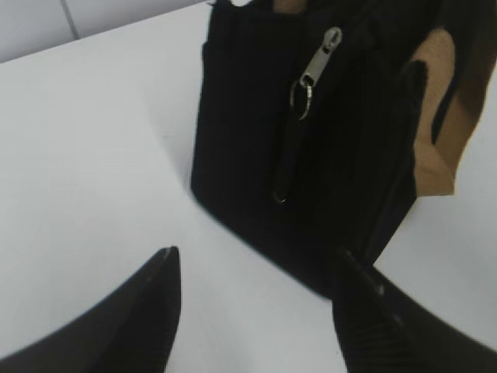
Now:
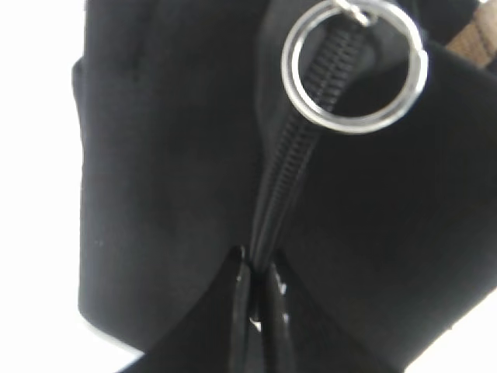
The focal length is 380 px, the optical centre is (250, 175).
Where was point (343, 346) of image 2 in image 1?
on the gripper
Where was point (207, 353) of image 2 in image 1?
on the gripper
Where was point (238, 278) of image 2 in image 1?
on the gripper
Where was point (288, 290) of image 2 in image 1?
on the gripper
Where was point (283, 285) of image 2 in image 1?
on the gripper
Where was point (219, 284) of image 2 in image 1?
on the gripper
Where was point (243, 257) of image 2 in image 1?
on the gripper
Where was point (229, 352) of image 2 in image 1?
on the gripper
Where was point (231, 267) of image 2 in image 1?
on the gripper
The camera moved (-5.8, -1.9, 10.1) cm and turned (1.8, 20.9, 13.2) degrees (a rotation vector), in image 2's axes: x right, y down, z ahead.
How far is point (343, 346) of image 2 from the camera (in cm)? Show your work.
Same point in image 1: it moves with the camera, so can't triangulate
Depth ≈ 6.9 cm
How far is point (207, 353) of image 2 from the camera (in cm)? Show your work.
Same point in image 1: it moves with the camera, so can't triangulate
Depth ≈ 6.6 cm
